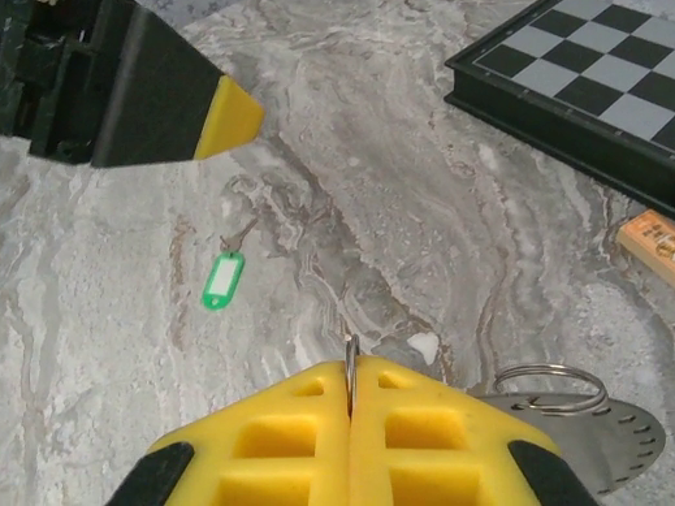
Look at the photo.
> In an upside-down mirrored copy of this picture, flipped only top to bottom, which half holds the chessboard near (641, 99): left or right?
right
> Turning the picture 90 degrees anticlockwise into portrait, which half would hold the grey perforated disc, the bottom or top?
top
